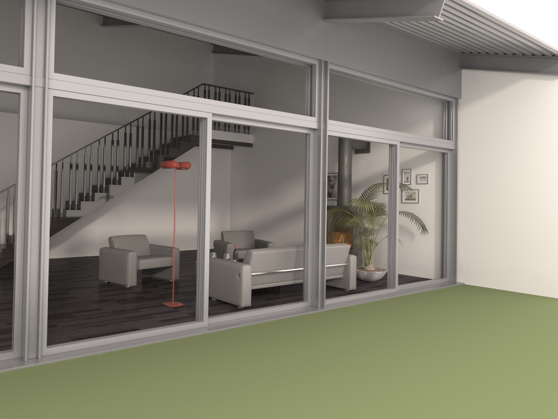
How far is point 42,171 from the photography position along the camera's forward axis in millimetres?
3940

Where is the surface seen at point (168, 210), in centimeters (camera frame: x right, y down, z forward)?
(-276, 49, 1207)

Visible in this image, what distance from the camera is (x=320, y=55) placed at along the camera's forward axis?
19.5 feet

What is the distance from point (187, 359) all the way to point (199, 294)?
1.04 meters

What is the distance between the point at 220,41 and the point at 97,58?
7919 mm

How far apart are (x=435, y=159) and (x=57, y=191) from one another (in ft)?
25.5

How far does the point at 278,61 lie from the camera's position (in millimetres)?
11807

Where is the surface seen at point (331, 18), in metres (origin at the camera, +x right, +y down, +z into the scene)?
(0.63, -2.08, 5.85)

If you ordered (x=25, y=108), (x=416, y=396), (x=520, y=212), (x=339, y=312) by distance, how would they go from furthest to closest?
(x=520, y=212)
(x=339, y=312)
(x=25, y=108)
(x=416, y=396)

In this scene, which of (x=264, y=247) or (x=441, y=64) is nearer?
(x=441, y=64)

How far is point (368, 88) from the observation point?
9.62 meters

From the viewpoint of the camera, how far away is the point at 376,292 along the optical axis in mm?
6720

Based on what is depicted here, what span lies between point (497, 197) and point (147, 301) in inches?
214

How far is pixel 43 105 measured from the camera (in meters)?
3.97

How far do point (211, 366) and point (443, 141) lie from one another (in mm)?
5554

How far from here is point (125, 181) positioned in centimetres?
1033

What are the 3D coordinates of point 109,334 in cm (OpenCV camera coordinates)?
(-164, 139, 468)

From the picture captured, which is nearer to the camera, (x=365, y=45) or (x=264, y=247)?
(x=365, y=45)

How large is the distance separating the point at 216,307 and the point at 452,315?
9.29 feet

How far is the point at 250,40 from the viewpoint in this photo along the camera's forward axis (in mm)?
5297

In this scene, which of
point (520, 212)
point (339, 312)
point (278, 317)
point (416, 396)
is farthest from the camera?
point (520, 212)

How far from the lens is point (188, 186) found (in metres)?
12.4
